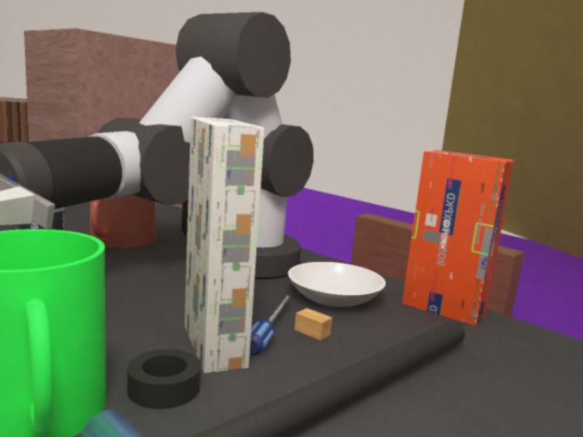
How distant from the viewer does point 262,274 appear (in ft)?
2.06

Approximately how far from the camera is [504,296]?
2182 mm

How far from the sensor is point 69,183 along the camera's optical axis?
458 mm

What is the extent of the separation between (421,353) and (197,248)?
0.678ft

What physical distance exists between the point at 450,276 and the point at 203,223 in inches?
11.23

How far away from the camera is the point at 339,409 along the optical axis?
0.38 m

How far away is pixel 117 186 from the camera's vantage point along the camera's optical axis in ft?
1.69

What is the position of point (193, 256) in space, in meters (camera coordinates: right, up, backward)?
(-0.084, -0.033, -0.447)

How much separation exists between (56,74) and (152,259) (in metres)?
1.47

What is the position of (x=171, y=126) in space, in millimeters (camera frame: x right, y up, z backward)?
(-124, 95, -546)

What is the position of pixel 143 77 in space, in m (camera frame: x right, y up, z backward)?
(-0.541, 0.516, -1.944)

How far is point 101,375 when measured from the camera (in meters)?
0.34

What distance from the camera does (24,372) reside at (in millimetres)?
298

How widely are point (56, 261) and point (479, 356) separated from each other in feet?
1.21

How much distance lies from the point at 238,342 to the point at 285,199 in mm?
276

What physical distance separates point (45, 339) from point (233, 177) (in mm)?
167

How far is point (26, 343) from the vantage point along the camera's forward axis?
29.5 centimetres

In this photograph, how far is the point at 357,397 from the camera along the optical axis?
38.0cm
